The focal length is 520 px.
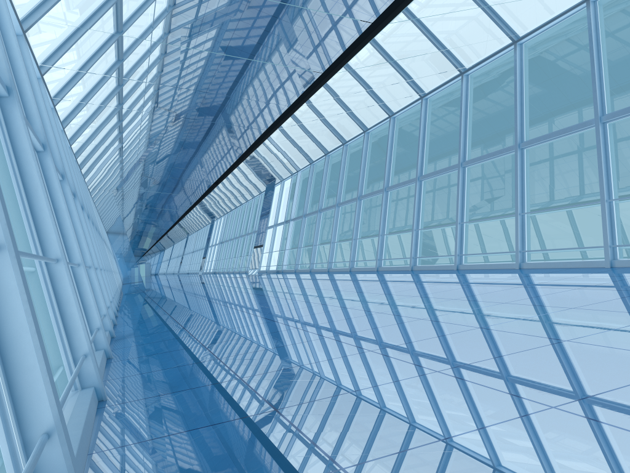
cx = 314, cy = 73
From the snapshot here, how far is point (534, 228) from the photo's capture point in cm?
4356

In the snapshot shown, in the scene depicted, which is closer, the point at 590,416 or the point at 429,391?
the point at 590,416

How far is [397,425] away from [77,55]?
794cm

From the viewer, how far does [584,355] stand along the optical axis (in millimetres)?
3068

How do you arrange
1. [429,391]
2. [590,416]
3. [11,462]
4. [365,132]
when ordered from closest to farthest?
[590,416] < [429,391] < [365,132] < [11,462]

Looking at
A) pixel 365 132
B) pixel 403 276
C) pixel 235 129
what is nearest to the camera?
pixel 403 276

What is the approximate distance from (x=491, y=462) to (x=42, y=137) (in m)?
5.42

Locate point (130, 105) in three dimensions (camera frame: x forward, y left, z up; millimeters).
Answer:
(11121, 3947, -674)

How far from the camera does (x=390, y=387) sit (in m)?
2.93

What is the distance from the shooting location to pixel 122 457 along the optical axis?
238 cm

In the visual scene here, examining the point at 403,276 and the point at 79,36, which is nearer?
the point at 79,36

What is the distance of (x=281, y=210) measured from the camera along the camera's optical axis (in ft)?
82.1

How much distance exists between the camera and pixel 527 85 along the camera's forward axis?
49957mm

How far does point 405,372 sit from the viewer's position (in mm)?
3209

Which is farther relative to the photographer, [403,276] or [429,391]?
[403,276]

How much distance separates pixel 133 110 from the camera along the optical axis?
11.4 m

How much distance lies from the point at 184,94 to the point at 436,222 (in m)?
32.4

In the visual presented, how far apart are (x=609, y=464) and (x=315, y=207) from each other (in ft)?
126

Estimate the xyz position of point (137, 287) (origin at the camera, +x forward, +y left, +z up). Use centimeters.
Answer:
(2192, 747, -899)

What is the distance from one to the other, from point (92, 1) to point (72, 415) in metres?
5.23

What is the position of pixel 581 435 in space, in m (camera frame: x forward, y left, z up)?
(1.96, -1.00, -1.36)

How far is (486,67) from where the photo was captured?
49.7m

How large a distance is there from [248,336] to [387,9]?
14.0 ft
